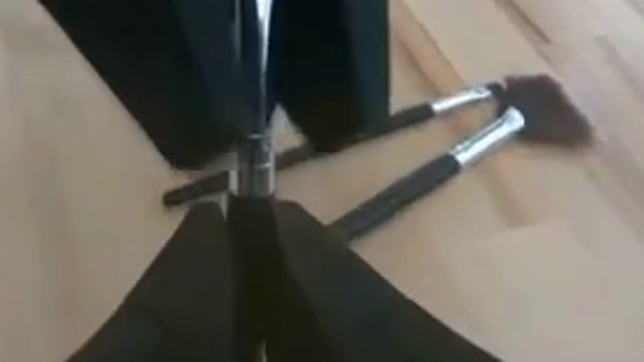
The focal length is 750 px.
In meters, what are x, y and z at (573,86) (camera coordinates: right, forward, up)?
(0.094, 0.312, 0.038)

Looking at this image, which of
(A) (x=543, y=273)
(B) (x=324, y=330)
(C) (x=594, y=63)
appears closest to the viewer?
(B) (x=324, y=330)

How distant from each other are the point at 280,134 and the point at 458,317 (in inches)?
2.98

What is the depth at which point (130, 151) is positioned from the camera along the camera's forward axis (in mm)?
225

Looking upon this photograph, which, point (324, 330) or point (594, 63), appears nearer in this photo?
point (324, 330)

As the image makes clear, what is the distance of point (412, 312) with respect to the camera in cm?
7.8

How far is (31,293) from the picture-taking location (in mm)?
187

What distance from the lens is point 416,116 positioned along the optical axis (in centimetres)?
27.2

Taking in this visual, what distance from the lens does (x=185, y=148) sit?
7.3 centimetres

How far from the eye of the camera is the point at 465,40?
309mm

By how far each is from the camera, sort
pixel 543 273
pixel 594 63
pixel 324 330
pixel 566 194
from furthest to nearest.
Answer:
pixel 594 63, pixel 566 194, pixel 543 273, pixel 324 330

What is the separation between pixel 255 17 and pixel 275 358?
0.040 m

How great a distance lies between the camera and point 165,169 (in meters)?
0.225

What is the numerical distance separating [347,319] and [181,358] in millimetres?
18

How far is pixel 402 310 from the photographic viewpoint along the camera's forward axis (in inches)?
3.07

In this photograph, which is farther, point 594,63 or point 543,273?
point 594,63

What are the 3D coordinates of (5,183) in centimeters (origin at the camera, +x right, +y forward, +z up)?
(-9.0, 20.4, -0.1)

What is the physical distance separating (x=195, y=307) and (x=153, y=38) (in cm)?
2.6

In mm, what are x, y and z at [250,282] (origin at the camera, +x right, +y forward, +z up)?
(-9, 92, -12)

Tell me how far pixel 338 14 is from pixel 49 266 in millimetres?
139

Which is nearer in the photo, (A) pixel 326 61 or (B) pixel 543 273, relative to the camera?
(A) pixel 326 61

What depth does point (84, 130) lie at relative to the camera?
224mm
